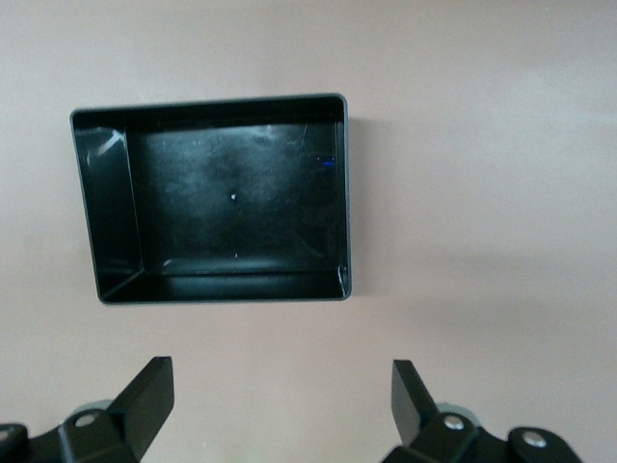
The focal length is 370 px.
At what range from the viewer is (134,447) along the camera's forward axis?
4.60 inches

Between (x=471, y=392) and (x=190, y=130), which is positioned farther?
(x=471, y=392)

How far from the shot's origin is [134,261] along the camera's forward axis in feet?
1.76

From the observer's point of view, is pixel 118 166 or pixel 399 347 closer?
pixel 118 166

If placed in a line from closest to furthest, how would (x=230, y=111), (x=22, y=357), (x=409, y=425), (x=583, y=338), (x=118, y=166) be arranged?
(x=409, y=425)
(x=230, y=111)
(x=118, y=166)
(x=583, y=338)
(x=22, y=357)

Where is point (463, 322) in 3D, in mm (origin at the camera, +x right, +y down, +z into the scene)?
(227, 134, 554)

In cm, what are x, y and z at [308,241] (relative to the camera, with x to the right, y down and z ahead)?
(-0.3, 1.2, 54.1)

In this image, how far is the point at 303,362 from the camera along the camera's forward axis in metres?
0.58

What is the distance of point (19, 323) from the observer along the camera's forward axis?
0.59m

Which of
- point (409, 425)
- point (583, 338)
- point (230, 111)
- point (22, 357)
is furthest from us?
point (22, 357)

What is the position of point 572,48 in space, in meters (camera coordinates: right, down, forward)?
(0.338, -0.239, 0.479)

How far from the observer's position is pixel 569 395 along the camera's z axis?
567 mm

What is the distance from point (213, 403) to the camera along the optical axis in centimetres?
60.1

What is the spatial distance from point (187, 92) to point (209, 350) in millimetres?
386

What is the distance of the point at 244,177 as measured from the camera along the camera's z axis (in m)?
0.53

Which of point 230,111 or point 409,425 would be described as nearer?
point 409,425

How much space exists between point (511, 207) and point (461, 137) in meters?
0.12

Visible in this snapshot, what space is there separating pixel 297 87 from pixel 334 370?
42.2 centimetres

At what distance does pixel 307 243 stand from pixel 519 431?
1.468 feet

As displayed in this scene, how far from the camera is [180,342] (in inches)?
23.00

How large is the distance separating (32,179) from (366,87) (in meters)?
0.50

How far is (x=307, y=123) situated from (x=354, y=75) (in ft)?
0.29

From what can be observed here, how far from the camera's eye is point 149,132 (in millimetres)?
521
